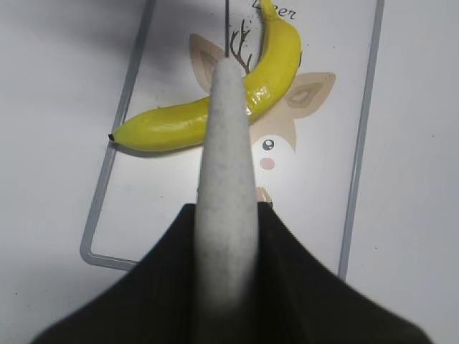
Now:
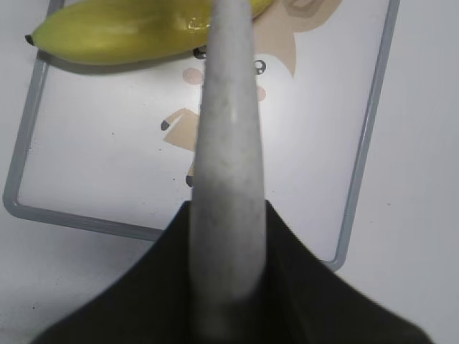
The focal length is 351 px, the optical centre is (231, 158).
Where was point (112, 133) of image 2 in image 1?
[162, 197]
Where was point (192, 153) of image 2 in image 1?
hidden
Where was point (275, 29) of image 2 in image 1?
[280, 116]
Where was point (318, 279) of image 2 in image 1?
on the gripper
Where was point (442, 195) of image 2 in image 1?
[417, 239]
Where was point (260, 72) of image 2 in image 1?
[270, 147]
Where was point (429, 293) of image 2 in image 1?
[414, 321]
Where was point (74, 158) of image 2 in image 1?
[134, 217]
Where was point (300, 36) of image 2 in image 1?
[299, 121]
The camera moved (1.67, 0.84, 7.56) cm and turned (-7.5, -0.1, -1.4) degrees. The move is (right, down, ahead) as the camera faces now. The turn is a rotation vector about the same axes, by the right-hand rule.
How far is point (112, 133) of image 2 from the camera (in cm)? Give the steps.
Match in image 1: (162, 197)
Lens distortion: small
Without the rotation = (162, 197) rotated by (7.5, 0.1, 1.4) degrees = (163, 149)
Disparity in x = 163 - 112 = 51 px
Pixels from centre = 163 - 231 = -68 px
Depth = (focal length × move right - pixels from centre × move ahead) / disparity = (351 × 1.67 - (-68) × 7.56) / 51 = (586.17 - (-514.08)) / 51 = 1100.25 / 51 = 21.6 cm
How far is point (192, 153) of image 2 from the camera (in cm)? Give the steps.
Match in image 1: hidden, so can't triangulate
Depth by eye ≈ 23.0 cm
